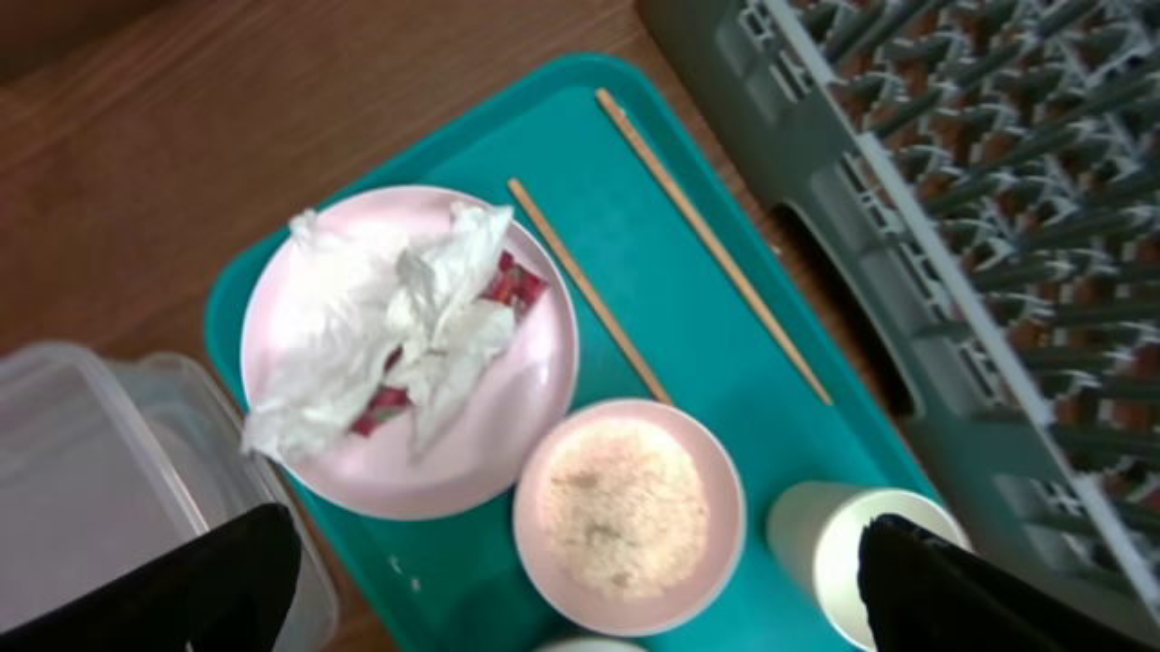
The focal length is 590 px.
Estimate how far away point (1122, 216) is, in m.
0.363
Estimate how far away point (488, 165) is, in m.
0.360
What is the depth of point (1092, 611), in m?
0.304
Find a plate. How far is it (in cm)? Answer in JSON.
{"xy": [365, 473], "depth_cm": 33.7}
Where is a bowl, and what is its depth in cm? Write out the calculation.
Location: (638, 616)
Edges: (513, 518), (744, 518)
Span in the image = 744 - 513 = 231 px
Actual span ≈ 12.1 cm
Distance = focal length · actual span / span in the image = 590 · 12.1 / 231 = 30.9 cm
